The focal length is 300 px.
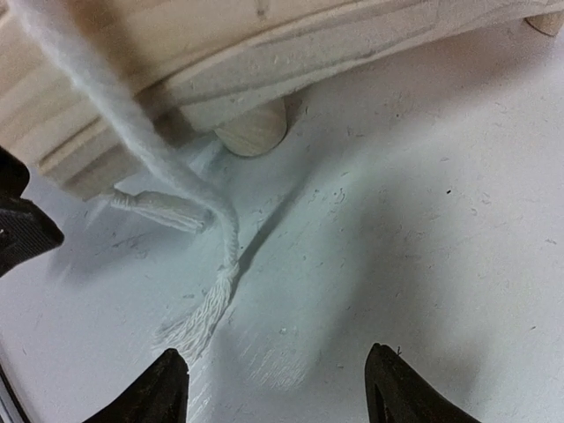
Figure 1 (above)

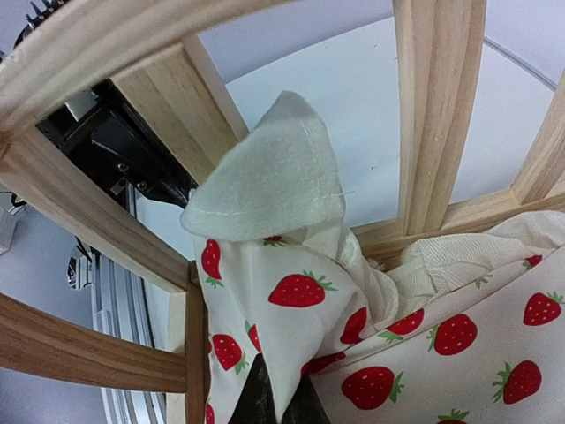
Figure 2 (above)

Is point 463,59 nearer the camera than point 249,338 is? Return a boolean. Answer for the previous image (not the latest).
false

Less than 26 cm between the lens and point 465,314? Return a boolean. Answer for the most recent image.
true

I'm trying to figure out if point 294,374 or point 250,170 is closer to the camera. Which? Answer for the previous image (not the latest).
point 294,374

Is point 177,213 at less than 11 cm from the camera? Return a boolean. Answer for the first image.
false

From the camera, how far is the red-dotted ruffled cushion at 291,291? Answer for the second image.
about 10.6 cm

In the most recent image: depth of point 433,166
about 12.5 cm

